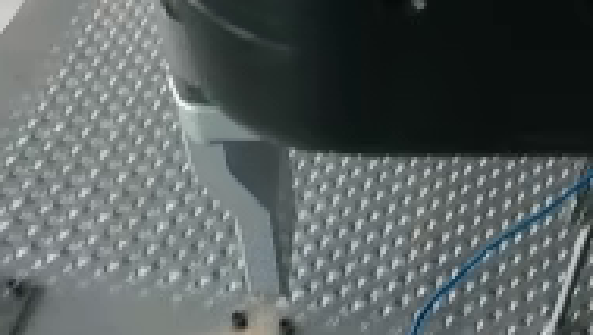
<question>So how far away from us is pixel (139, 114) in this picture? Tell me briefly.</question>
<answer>In this image, the depth of pixel (139, 114) is roughly 73.4cm.</answer>
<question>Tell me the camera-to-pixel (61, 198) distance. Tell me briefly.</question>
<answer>Looking through the camera, pixel (61, 198) is about 67.2cm away.</answer>
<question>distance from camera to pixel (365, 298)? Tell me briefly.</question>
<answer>Pixel (365, 298) appears at a camera distance of 60.6cm.</answer>
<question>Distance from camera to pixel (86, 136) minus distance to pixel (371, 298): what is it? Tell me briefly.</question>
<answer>Compared with pixel (371, 298), pixel (86, 136) is farther from the lens by 11.2cm.</answer>
